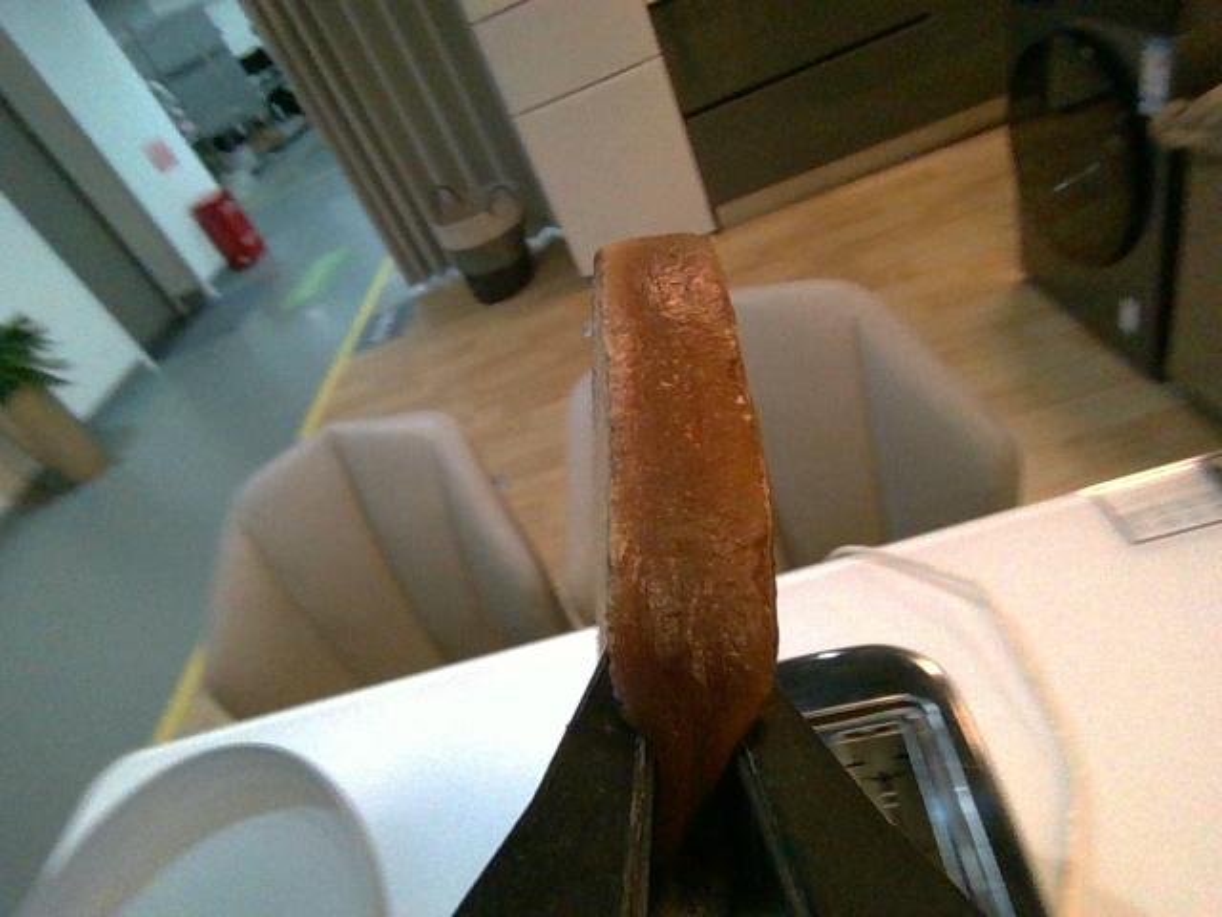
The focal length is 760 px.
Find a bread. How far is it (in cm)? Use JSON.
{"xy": [690, 577], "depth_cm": 7.8}
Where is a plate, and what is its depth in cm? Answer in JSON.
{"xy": [239, 831], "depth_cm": 32.0}
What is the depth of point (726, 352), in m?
0.098
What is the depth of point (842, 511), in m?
0.896
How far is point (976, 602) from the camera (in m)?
0.646
